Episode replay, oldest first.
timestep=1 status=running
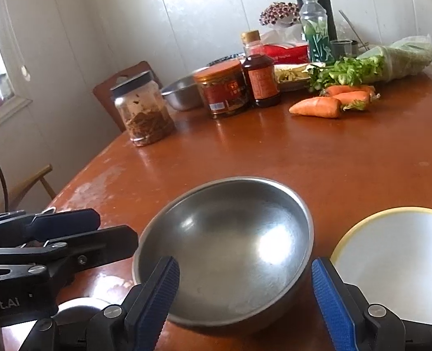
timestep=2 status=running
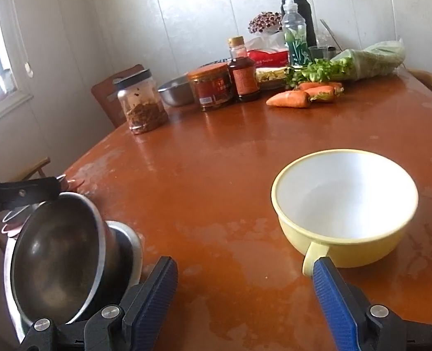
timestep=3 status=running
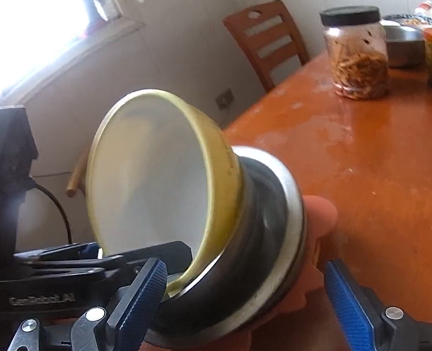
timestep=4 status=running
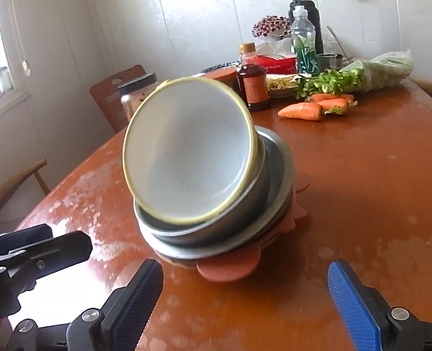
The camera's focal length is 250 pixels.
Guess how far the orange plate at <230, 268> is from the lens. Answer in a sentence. Relative to the camera, the orange plate at <230, 268> sits at a depth of 16.7 cm.
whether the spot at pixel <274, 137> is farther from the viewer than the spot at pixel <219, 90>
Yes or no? Yes
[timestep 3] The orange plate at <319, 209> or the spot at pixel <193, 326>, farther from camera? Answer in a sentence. Out of the orange plate at <319, 209> and the spot at pixel <193, 326>, the one further from the camera is the orange plate at <319, 209>.
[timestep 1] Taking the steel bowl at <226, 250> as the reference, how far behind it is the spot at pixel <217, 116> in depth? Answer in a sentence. Taking the steel bowl at <226, 250> as the reference, the spot at pixel <217, 116> is farther away by 32.5 cm.
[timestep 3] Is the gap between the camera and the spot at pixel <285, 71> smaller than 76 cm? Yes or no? No
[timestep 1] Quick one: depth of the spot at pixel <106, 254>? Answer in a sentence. The scene depth at the spot at pixel <106, 254> is 12.2 cm.
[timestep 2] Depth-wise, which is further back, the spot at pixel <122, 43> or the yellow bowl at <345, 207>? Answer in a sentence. Comparing how far the spot at pixel <122, 43> and the yellow bowl at <345, 207> are from the camera, the farther is the spot at pixel <122, 43>.
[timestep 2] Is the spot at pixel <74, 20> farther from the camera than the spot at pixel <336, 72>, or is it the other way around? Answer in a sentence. Of the spot at pixel <74, 20> and the spot at pixel <336, 72>, the more remote from the camera is the spot at pixel <74, 20>.
